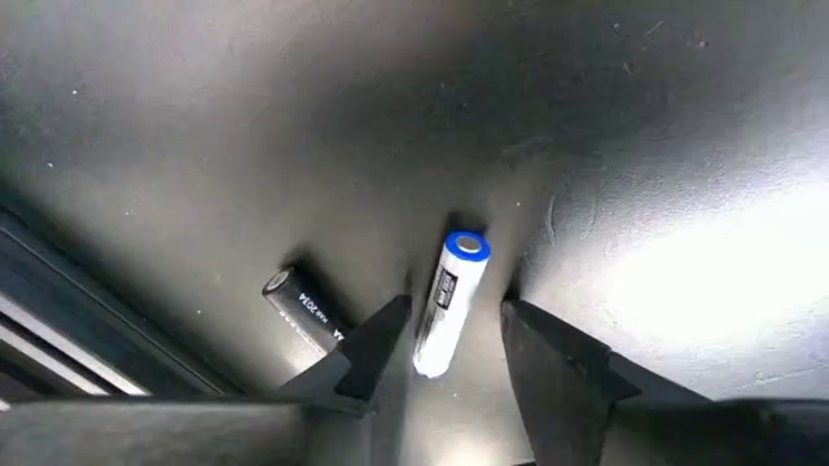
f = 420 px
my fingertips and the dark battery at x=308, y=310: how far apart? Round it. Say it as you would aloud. four centimetres
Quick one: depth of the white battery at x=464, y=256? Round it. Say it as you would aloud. nine centimetres
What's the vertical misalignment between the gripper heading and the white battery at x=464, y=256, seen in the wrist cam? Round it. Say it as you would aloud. up: two centimetres
